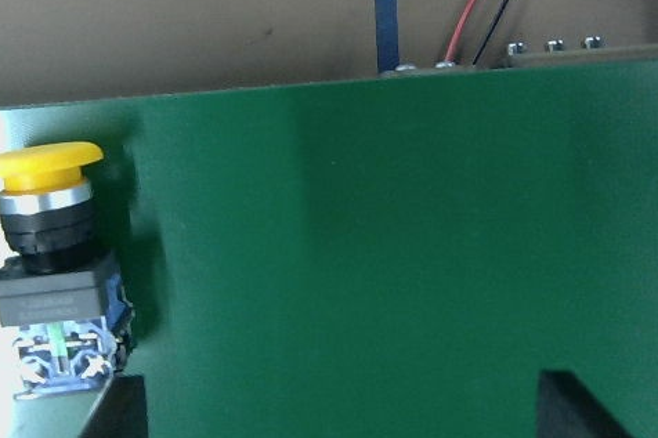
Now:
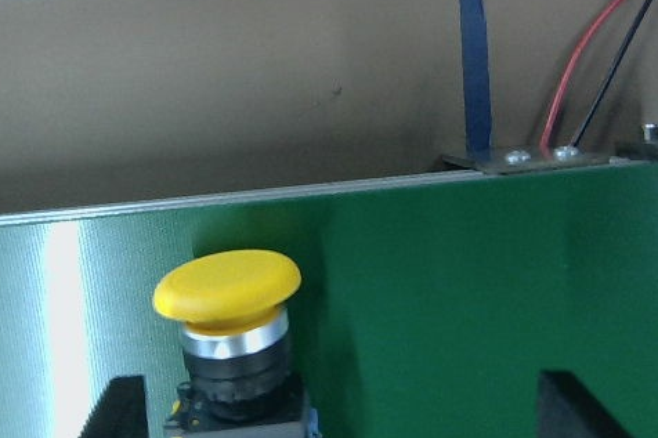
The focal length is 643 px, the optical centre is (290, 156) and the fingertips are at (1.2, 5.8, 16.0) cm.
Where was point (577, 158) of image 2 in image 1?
[451, 68]
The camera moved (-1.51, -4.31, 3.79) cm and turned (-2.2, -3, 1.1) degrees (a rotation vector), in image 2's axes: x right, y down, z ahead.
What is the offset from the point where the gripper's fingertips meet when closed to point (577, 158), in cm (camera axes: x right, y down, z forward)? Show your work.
Match in image 1: (451, 68)
Lens distortion: small
Without the rotation = (451, 68) rotated by (2.2, 3, -1.1) degrees = (486, 38)
Disparity in y = 38 - 158 = -120 px
Pixels from centre = 38 - 156 = -118 px
Depth = (focal length * move down - pixels from centre * move ahead) / disparity = (643 * (-4.31) - (-118) * 3.79) / (-120) = (-2771.33 - (-447.22)) / (-120) = -2324.11 / (-120) = 19.4 cm
Right of the camera = (x - centre x) * depth / focal length = (577 - 290) * 19.4 / 643 = 8.7 cm
Down from the camera = (y - centre y) * depth / focal length = (158 - 156) * 19.4 / 643 = 0.1 cm
From the fingertips = (right, down, depth) - fingertips = (8.7, 0.1, 19.4) - (1.2, 5.8, 16.0) = (7.5, -5.7, 3.4) cm
Between the fingers? no
